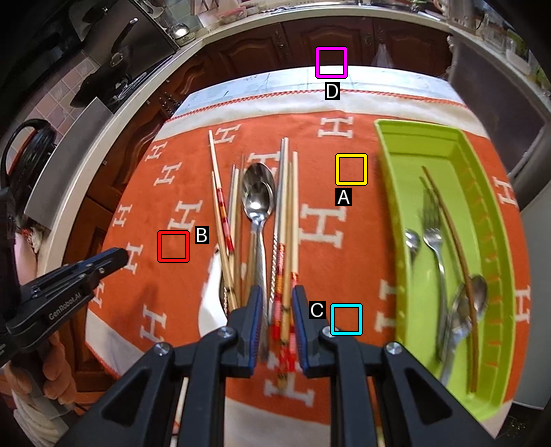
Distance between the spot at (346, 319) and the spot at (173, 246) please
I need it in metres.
about 0.215 m
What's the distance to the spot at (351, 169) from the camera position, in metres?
about 0.221 m
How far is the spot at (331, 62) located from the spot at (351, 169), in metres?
about 0.811 m
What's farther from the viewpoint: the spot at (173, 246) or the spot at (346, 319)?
the spot at (173, 246)
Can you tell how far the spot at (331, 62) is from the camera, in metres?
about 0.656 m
